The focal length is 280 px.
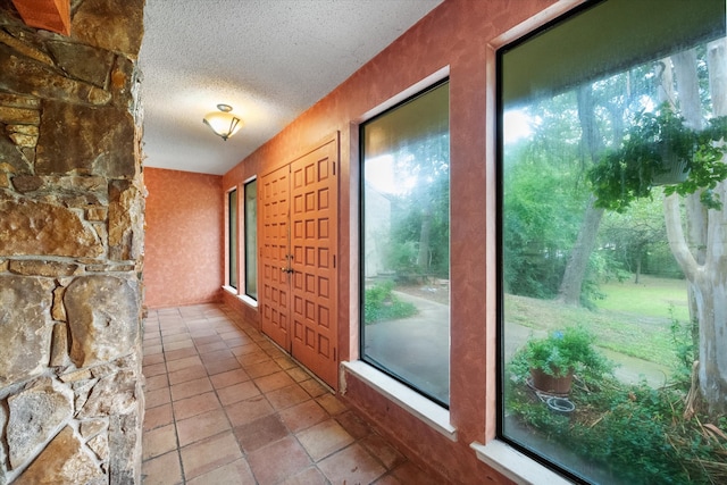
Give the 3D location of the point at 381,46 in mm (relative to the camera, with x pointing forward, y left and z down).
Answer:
(1896, -117, -1310)

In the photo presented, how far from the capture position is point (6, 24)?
104 centimetres

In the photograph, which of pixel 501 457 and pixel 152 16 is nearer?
pixel 501 457

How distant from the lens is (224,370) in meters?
2.89

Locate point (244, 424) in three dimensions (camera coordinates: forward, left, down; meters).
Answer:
(2.07, 0.87, 1.33)

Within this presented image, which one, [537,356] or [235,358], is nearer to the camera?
[537,356]

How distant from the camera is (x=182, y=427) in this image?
2.04 meters

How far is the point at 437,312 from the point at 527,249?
658 millimetres

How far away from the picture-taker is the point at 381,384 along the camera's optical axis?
1.95 m

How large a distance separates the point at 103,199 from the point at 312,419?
1914mm

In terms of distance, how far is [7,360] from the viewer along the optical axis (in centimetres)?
100

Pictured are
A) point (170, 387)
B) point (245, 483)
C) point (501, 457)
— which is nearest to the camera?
point (501, 457)

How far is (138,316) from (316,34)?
187cm

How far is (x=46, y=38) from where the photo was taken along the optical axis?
110 centimetres

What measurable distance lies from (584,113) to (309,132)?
225 cm

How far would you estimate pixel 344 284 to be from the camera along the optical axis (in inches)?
91.0

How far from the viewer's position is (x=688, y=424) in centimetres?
98

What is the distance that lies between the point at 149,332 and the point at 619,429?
495 centimetres

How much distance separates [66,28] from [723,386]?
2641mm

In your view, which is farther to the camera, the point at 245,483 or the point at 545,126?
the point at 245,483

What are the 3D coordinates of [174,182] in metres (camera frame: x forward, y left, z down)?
(5.37, 3.57, -1.14)

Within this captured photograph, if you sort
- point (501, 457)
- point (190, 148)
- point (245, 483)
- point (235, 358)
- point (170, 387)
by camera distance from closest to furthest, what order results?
1. point (501, 457)
2. point (245, 483)
3. point (170, 387)
4. point (235, 358)
5. point (190, 148)

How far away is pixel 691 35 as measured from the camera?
3.21 feet
